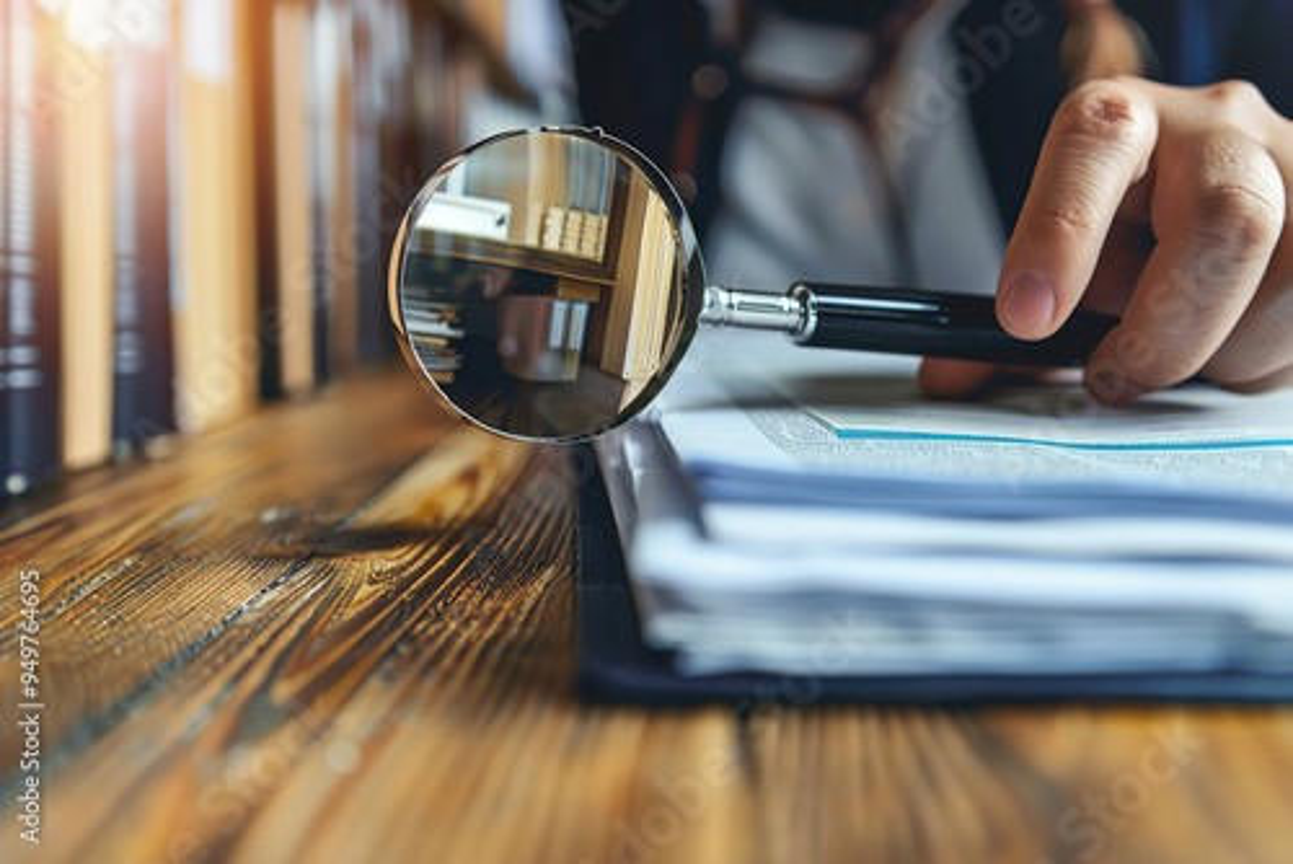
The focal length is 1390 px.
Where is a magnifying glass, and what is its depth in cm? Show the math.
Position in the image: (619, 293)
Opposite edges: (391, 267), (1100, 340)
Apparent size = sqrt((1100 - 391)**2 + (340 - 267)**2) = 713 px
Actual size ~ 16.0 cm
Distance from the camera = focal length * actual size / apparent size = 1390 * 16.0 / 713 = 31.2 cm
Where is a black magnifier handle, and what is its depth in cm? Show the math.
Position in the image: (903, 322)
Opposite edges: (707, 301), (1095, 342)
Apparent size = sqrt((1095 - 707)**2 + (342 - 301)**2) = 390 px
Actual size ~ 9.5 cm
Distance from the camera = focal length * actual size / apparent size = 1390 * 9.5 / 390 = 33.9 cm
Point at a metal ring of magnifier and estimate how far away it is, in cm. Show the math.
Position in the image: (683, 257)
Opposite edges: (389, 288), (704, 272)
Apparent size = sqrt((704 - 389)**2 + (288 - 272)**2) = 315 px
Actual size ~ 7.3 cm
Distance from the camera = focal length * actual size / apparent size = 1390 * 7.3 / 315 = 32.2 cm
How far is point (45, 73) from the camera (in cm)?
37.0
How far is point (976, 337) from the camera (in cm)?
34.4
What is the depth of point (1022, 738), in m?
0.222
